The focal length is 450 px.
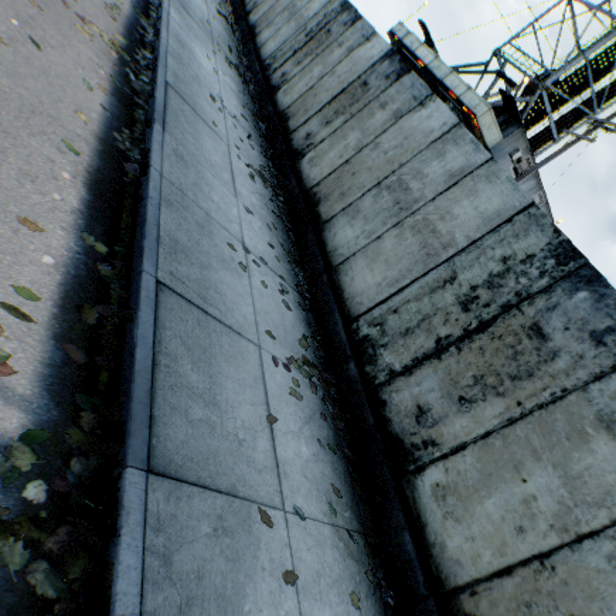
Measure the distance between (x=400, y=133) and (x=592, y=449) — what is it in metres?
6.30

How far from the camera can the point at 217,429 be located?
364 centimetres

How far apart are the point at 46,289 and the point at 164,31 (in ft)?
25.4

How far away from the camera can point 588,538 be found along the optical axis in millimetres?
3458

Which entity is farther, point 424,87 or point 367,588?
point 424,87

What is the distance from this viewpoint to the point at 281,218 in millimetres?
8553

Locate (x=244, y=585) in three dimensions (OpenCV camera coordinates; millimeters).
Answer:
(-413, 1843, 2905)

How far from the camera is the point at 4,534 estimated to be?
2257 mm

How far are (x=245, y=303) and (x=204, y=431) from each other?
212 cm

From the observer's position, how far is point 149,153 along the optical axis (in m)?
5.75

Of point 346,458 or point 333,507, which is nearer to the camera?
point 333,507

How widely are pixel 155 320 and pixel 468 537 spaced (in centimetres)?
348

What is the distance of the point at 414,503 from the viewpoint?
456cm

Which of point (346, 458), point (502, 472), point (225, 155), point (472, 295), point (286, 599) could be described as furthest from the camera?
point (225, 155)

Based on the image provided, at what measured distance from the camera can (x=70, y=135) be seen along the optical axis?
4.87 metres

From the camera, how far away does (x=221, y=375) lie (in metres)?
4.13

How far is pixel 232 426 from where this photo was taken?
3.82 m

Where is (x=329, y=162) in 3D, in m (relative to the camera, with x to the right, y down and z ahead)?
(0.48, -2.83, 9.22)

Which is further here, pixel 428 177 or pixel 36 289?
pixel 428 177

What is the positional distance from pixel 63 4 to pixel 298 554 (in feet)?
23.8

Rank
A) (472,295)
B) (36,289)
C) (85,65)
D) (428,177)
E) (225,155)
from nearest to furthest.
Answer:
(36,289) → (472,295) → (85,65) → (428,177) → (225,155)

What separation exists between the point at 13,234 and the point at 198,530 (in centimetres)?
243

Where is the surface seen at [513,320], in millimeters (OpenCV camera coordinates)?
(2362, 150, 4964)
